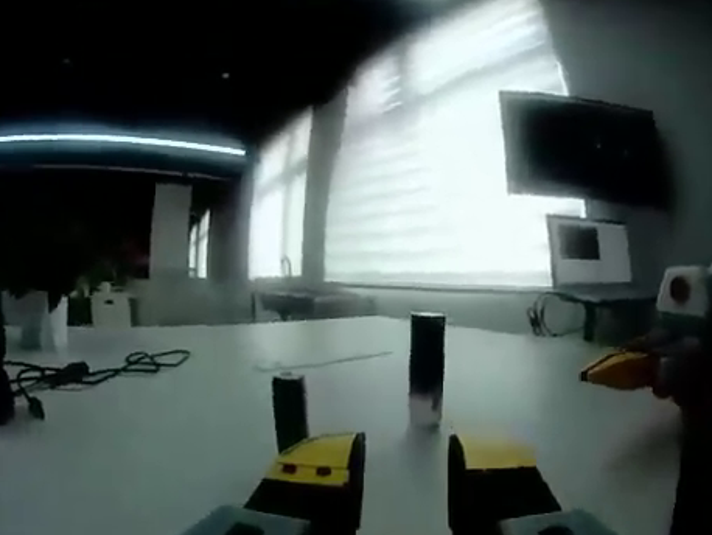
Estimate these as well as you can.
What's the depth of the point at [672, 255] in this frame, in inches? Along the camera's viewing axis, the point at [672, 255] is 28.0 inches out.
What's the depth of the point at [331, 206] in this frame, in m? In camera coordinates, the point at [331, 206] has a depth of 2.466 meters.
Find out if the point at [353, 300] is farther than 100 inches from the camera No
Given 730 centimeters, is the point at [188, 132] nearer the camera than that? Yes
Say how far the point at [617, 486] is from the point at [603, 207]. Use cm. The direct distance between the point at [617, 486] and the point at [603, 207] works out to 112.4 centimeters.
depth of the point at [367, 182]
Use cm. The z-distance from the camera to the point at [367, 182] is 214.0 centimeters.
